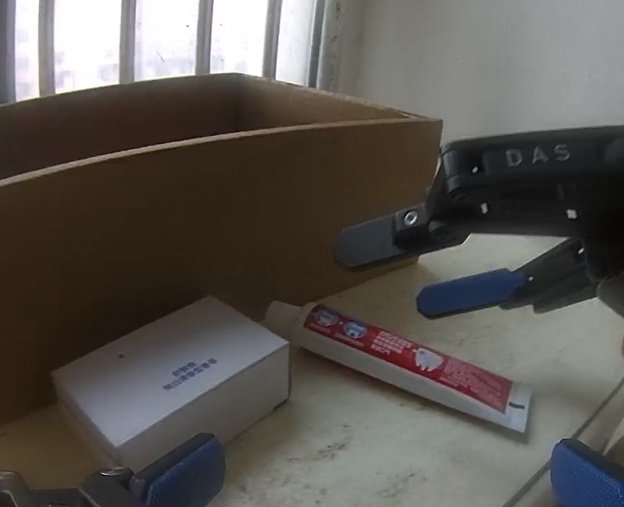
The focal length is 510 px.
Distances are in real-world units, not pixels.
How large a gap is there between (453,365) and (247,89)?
1.186 feet

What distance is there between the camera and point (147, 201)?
213mm

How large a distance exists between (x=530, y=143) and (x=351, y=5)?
784 mm

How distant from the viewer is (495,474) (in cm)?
19.6

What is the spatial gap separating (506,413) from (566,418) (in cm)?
4.2

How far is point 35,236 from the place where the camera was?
185mm

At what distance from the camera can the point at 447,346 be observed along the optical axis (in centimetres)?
28.5

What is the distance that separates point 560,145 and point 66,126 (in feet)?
1.38

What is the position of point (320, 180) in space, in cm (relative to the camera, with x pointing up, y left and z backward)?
(3.8, -0.4, -26.9)

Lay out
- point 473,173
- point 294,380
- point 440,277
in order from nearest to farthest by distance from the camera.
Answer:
point 473,173 < point 294,380 < point 440,277

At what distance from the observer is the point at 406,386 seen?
0.24 metres

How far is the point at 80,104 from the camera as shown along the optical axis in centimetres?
42.4

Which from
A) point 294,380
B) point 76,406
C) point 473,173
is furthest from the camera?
point 294,380

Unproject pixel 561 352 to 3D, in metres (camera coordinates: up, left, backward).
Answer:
(-0.058, -0.151, -0.282)

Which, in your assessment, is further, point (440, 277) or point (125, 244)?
point (440, 277)

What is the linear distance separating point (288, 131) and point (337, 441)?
0.482 feet

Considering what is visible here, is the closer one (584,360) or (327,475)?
(327,475)

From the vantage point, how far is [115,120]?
0.45m

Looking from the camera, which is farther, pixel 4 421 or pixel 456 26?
pixel 456 26

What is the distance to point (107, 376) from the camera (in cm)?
19.6

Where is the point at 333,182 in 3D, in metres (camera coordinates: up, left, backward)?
(0.038, -0.011, -0.275)

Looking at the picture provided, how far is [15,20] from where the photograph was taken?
0.55 metres

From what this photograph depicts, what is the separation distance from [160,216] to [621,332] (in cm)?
30.0
